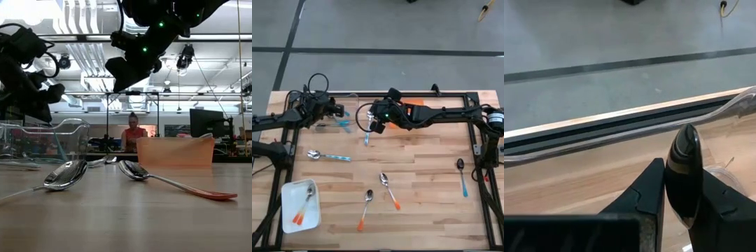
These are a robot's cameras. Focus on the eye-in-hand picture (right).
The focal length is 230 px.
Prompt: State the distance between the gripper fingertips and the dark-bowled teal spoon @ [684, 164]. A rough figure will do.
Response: 0.03 meters

